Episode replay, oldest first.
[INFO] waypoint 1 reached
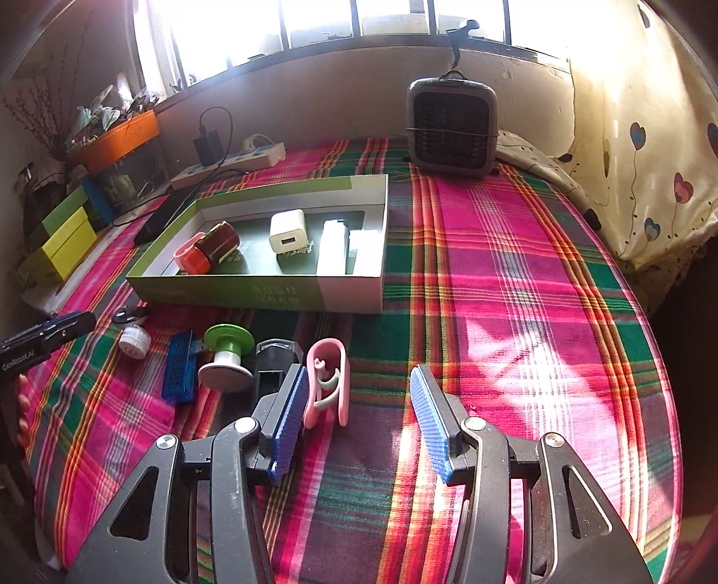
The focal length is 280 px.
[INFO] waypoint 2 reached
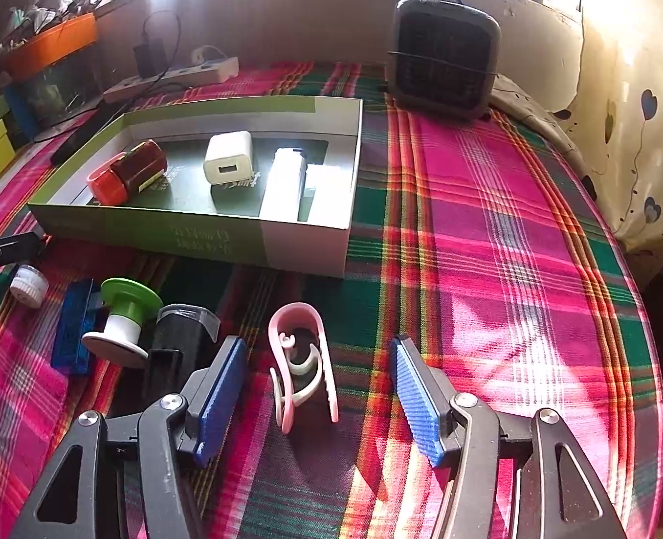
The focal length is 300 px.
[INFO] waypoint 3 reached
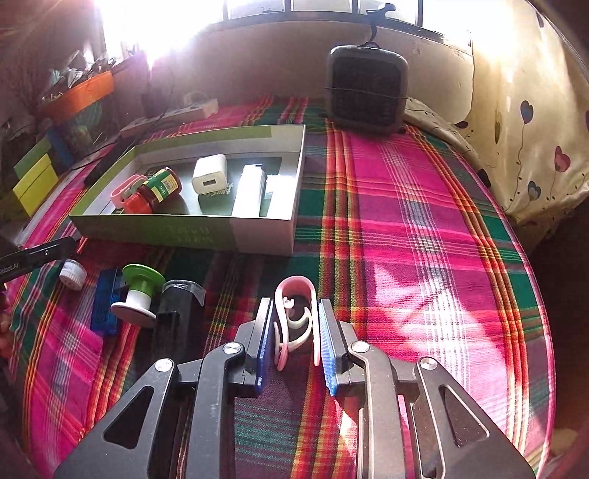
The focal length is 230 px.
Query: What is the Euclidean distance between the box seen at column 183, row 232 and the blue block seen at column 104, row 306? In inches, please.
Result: 3.3 inches.
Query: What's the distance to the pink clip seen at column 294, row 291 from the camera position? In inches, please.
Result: 5.0 inches.
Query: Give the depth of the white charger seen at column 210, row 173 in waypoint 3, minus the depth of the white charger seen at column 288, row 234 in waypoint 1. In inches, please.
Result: -1.5 inches.
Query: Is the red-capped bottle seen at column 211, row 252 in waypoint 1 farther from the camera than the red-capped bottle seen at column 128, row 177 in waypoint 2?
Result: Yes.
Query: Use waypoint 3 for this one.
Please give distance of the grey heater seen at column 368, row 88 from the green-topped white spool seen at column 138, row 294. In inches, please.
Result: 13.4 inches.
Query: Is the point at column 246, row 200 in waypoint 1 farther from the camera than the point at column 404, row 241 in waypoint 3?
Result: Yes.
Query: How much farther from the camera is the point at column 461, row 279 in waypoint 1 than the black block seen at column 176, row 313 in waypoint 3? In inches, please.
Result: 3.6 inches.
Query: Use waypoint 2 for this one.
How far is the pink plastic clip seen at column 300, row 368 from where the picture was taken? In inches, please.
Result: 4.4 inches.
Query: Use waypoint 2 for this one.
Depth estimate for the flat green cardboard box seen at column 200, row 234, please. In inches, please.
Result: 5.4 inches.
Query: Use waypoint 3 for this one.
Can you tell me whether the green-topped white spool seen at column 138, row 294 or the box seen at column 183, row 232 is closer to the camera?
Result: The green-topped white spool.
